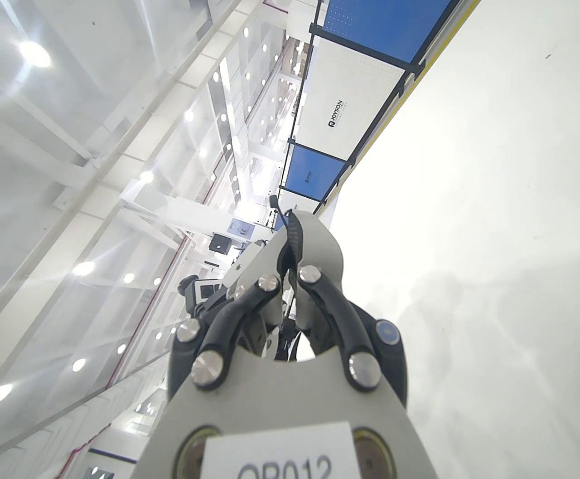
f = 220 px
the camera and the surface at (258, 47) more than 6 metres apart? yes
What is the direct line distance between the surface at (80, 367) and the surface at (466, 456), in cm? 796.4 centimetres
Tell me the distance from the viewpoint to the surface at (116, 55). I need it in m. 4.319 metres
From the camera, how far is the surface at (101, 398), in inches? 207.2 inches
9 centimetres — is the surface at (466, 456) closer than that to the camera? no
